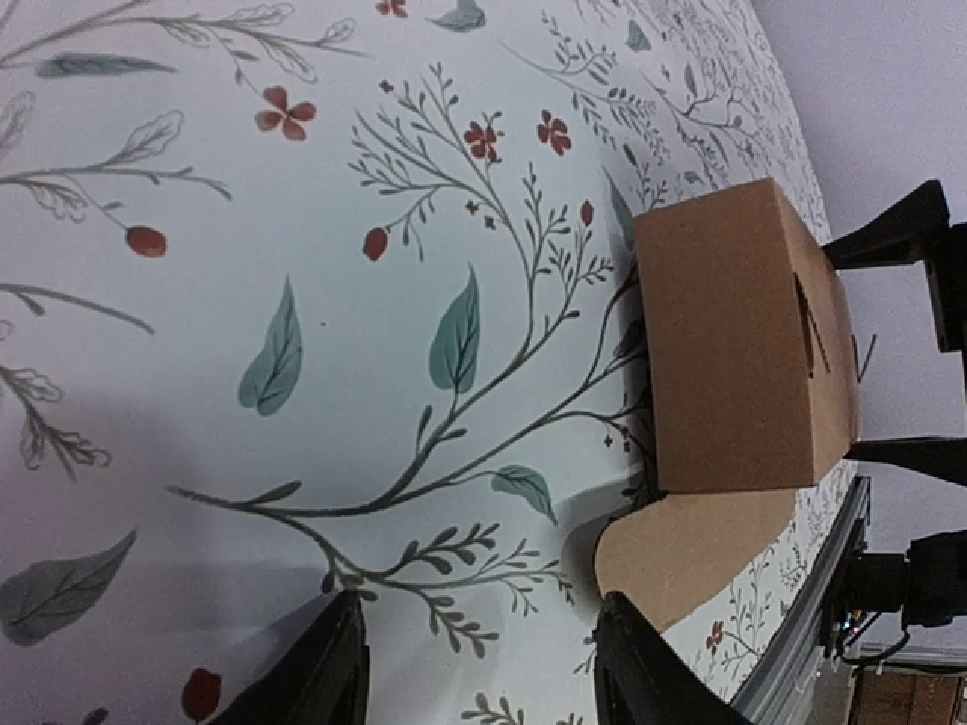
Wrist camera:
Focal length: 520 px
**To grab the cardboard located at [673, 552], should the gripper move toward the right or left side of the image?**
right

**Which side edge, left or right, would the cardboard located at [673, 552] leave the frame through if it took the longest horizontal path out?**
left

